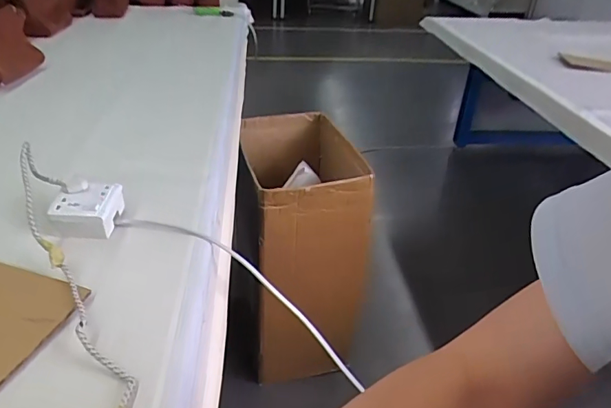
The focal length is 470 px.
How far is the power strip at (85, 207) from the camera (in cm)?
72.0
